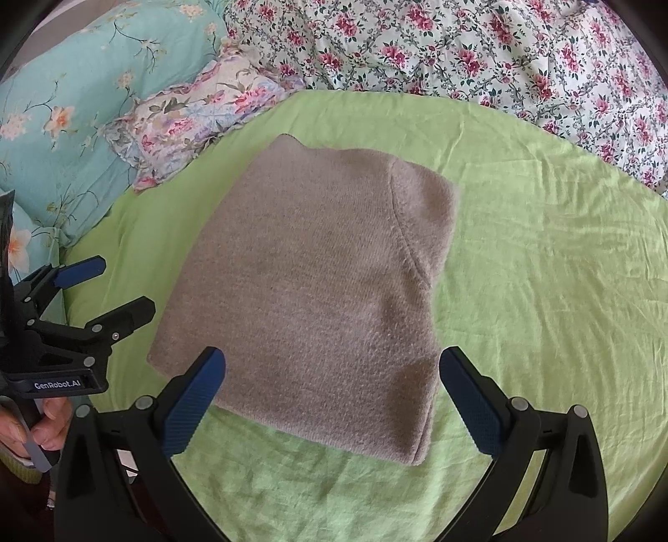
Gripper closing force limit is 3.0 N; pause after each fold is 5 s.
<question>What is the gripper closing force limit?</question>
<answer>The gripper closing force limit is 3.0 N.</answer>
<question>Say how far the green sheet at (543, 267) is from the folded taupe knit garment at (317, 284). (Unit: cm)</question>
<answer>24.1 cm.</answer>
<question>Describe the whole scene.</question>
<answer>A folded taupe knit garment lies on a bed covered with a light green sheet. Floral fabrics and a small ruffled pillow are along the top and upper left. Black gripper jaws with dark blue pads reach in from the bottom, and another gripper is held by a hand at the left.</answer>
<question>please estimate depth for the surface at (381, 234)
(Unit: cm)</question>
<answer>19.5 cm.</answer>
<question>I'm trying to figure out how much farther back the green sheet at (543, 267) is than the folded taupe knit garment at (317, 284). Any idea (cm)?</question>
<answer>2.9 cm.</answer>
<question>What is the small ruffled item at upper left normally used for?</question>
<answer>It is a pillow, normally used for resting your head on or for decorating a bed.</answer>
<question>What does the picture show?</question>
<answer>It shows a folded brownish knit garment on a green bed sheet, with black grippers around it.</answer>
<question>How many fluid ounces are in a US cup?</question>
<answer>There are 8 US fluid ounces in a US cup.</answer>
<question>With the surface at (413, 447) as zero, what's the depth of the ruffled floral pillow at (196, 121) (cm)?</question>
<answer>30.5 cm.</answer>
